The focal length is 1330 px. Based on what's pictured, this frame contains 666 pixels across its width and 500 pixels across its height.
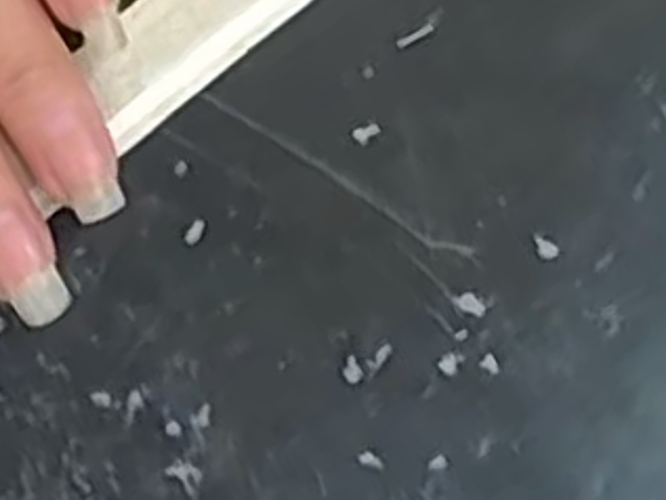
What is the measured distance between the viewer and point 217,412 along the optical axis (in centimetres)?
20.7

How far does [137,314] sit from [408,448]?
0.047 meters

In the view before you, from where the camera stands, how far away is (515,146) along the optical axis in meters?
0.218

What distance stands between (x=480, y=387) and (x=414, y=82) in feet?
0.167

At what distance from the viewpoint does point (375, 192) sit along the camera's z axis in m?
0.216

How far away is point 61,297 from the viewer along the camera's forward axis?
0.671ft

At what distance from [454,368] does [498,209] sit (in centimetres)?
2.7

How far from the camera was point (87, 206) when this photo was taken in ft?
0.679

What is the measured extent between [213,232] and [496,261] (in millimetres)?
46

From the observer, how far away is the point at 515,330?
0.211 m

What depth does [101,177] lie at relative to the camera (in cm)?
20.7

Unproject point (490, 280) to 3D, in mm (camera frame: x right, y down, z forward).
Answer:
(25, 5, 212)

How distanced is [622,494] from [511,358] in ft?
0.087

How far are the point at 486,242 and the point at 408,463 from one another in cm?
3.7

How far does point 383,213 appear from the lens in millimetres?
215

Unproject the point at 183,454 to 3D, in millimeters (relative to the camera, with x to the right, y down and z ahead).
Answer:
(-23, 31, 206)

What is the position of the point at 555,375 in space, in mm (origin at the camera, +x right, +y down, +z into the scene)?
(35, 19, 208)

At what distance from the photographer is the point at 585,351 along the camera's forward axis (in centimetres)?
21.0
